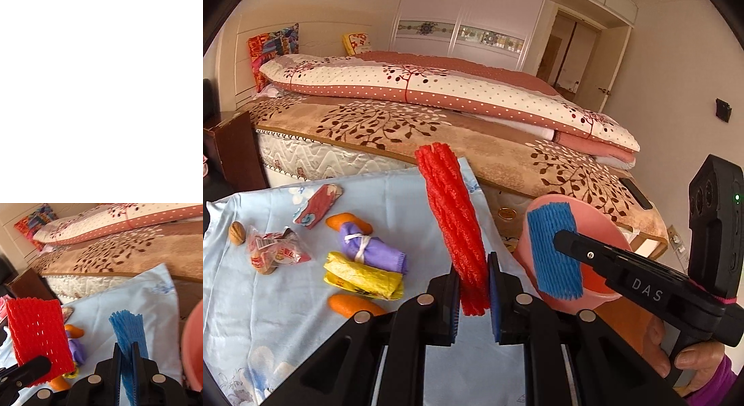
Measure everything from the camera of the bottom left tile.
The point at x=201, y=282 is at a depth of 0.33m.
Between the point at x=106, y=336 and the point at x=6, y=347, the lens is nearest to the point at x=106, y=336.
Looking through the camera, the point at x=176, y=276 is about 0.36m away.
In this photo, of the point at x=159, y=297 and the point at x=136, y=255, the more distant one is the point at x=136, y=255.
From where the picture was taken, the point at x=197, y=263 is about 0.32m away.
